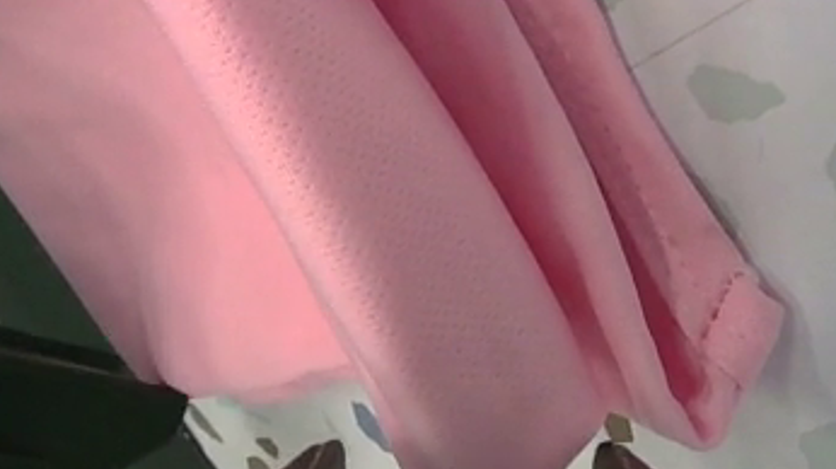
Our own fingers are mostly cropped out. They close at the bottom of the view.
Prompt: In this image, is the pink cloth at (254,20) less than 0.032 meters from the tips of the fingers?
A: No
B: Yes
Response: A

